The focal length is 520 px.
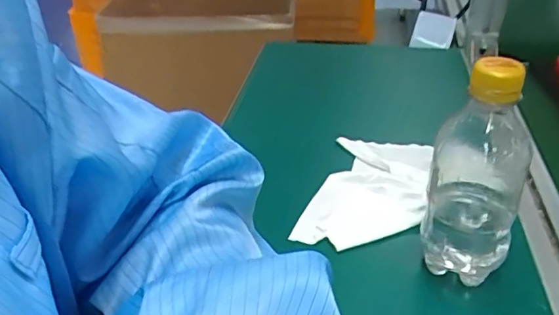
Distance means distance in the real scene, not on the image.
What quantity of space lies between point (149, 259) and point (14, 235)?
3.13 inches

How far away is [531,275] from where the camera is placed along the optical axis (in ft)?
1.213

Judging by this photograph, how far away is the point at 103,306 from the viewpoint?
0.860 ft

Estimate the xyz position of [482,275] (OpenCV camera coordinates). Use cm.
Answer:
(15.0, 8.7, 38.6)

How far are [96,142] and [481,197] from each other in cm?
28.3

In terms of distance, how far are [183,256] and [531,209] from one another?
1.202 ft

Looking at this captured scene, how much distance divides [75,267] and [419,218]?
0.293 metres

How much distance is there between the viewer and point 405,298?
39.9cm

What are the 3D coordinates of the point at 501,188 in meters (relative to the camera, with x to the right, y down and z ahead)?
(0.167, 0.023, 0.392)

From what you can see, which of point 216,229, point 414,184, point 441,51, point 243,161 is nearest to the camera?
point 216,229

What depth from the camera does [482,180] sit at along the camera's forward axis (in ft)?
1.290

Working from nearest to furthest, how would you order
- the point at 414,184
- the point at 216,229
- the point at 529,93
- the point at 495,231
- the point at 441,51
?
1. the point at 216,229
2. the point at 495,231
3. the point at 414,184
4. the point at 529,93
5. the point at 441,51

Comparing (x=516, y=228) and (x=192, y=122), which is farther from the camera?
(x=516, y=228)

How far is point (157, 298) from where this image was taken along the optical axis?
8.45 inches

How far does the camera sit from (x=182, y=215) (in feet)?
0.885

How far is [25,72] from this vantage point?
0.674 feet

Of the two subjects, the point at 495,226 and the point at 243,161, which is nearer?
the point at 243,161

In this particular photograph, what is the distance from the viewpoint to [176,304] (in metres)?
0.207

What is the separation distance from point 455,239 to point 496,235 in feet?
0.096

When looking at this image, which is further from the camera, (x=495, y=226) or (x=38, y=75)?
(x=495, y=226)

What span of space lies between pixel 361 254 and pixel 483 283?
0.096m

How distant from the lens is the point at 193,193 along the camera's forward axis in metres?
0.284

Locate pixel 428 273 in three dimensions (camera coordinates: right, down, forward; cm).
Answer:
(11.4, 8.9, 40.1)
